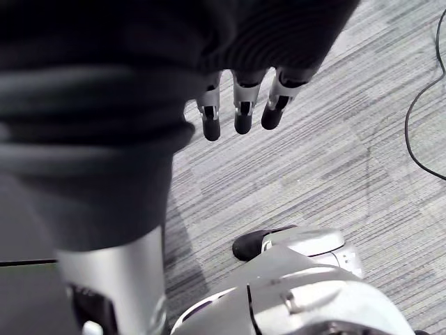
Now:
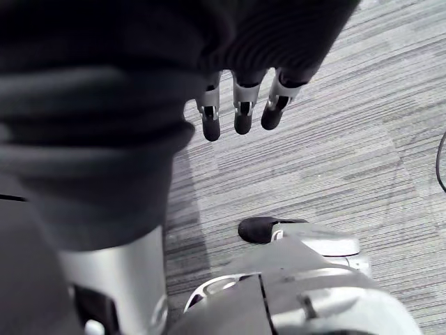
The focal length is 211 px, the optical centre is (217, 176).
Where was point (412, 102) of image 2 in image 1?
[365, 97]
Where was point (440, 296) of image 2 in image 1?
[440, 272]
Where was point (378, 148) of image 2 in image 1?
[345, 144]
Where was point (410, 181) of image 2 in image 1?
[381, 168]
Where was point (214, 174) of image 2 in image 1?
[199, 199]
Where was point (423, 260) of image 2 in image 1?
[414, 241]
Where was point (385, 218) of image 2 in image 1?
[368, 207]
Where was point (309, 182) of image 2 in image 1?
[290, 188]
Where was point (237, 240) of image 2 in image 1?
[233, 262]
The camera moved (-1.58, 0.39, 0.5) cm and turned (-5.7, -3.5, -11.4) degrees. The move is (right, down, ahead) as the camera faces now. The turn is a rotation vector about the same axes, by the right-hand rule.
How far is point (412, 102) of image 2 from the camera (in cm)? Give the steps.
In image 1: (365, 97)
Lens distortion: small
With the camera's turn undone = (365, 97) rotated by (5.7, 3.5, 11.4) degrees = (408, 103)
Disparity in x = 408 - 412 = -4 px, too small to triangulate
Estimated depth: about 61.2 cm
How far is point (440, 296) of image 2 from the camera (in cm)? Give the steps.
In image 1: (440, 272)
Lens distortion: too large to triangulate
Estimated depth: about 49.8 cm
